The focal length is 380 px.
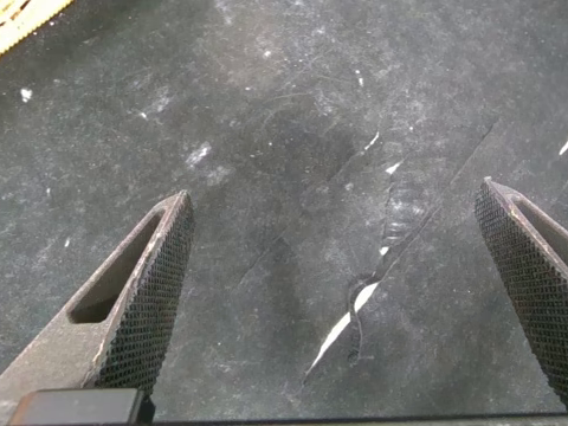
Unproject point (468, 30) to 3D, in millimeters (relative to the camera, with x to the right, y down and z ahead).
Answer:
(121, -120, 242)

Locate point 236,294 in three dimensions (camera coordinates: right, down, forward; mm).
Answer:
(-24, 41, 193)

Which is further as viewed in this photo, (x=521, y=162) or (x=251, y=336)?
(x=521, y=162)

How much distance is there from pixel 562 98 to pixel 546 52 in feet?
0.11

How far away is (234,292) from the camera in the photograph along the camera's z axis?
0.633 feet

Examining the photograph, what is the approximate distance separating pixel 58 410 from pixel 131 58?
0.19 m

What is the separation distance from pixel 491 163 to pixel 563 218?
5.8cm

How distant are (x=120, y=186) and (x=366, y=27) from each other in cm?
17.1

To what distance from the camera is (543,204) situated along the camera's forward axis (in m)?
0.23

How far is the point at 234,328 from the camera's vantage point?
7.47 inches

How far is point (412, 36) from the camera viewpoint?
236mm

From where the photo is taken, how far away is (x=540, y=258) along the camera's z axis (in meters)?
0.09

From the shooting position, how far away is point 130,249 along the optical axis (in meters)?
0.10

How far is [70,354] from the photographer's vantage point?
7.2 centimetres

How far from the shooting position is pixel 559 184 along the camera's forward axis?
0.761ft

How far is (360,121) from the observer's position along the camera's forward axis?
22.0cm

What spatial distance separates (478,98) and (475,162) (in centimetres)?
4.3

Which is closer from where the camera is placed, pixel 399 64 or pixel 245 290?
pixel 245 290

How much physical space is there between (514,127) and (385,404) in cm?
18.4

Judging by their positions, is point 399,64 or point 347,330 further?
point 399,64

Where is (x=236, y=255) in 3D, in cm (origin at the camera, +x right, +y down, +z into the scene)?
(-2.4, 2.1, 19.6)
